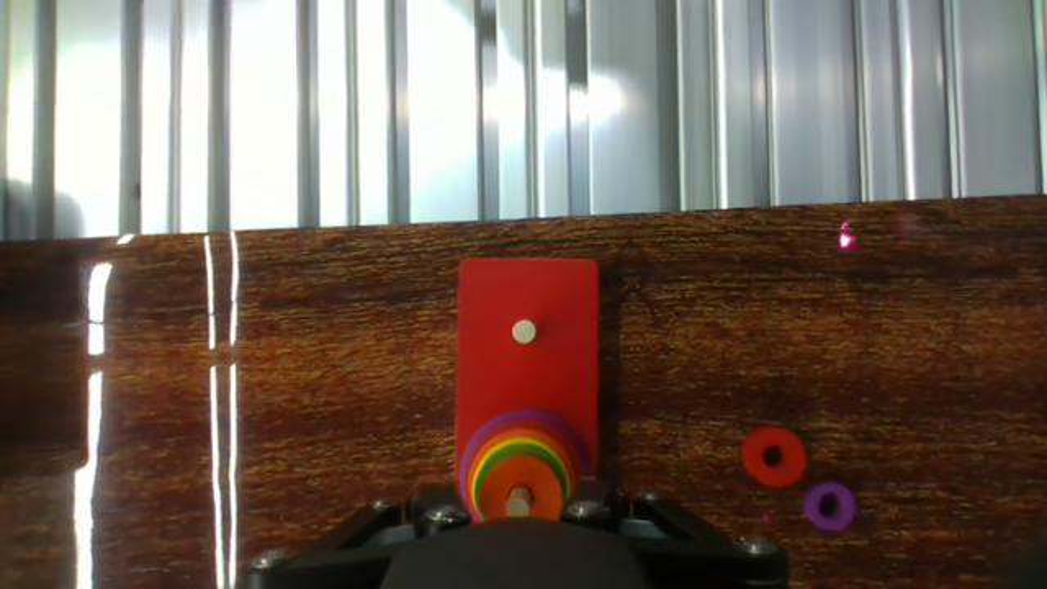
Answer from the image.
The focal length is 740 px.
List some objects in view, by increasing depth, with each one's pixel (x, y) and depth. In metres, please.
orange ring: [512, 472]; 0.267 m
small purple ring: [844, 514]; 0.305 m
small red ring: [794, 462]; 0.307 m
red rectangular peg board: [557, 375]; 0.310 m

